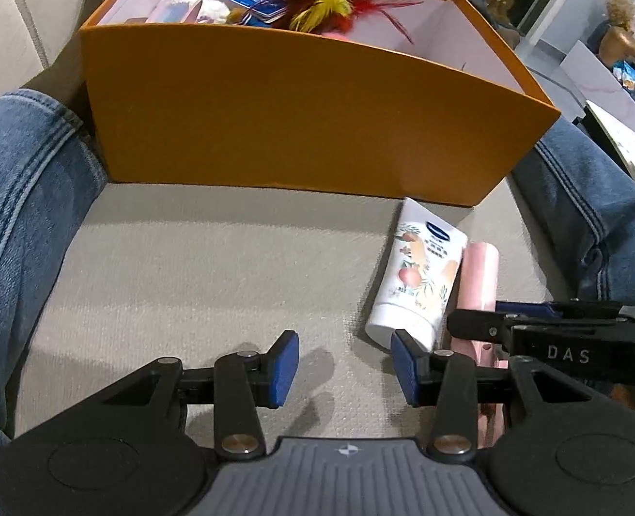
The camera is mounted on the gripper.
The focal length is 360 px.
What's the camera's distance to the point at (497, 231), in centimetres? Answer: Around 29.6 centimetres.
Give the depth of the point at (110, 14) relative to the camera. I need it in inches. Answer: It's roughly 5.7 inches from the lens.
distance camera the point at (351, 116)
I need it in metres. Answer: Around 0.193 metres.
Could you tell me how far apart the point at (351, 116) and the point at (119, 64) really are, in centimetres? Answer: I'd say 13.0 centimetres.
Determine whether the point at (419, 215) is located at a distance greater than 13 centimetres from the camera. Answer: Yes
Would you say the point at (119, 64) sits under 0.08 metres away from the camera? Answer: No
